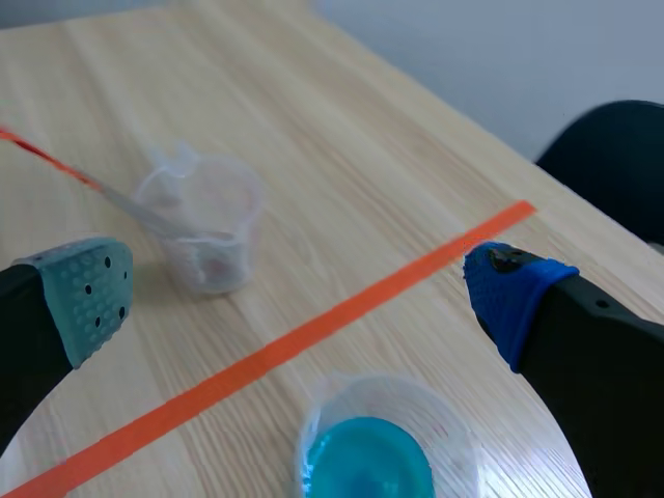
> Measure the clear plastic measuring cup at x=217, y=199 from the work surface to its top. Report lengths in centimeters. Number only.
8.5
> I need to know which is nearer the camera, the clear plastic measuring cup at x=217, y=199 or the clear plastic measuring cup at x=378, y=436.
clear plastic measuring cup at x=378, y=436
